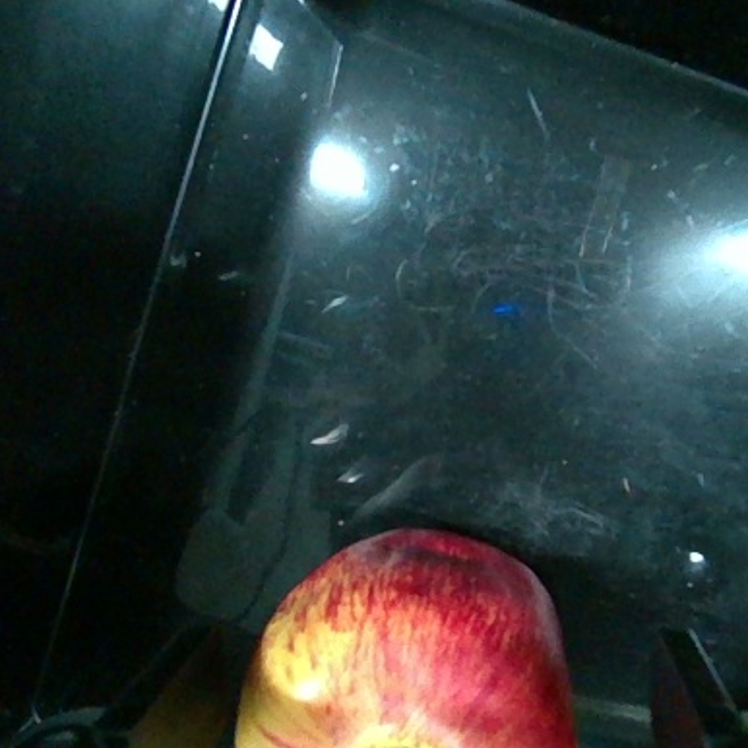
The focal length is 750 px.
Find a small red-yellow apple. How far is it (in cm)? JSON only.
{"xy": [407, 696], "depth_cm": 12.6}
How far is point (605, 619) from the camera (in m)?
0.19
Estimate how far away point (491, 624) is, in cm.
13.7
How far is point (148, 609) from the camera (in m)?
0.20
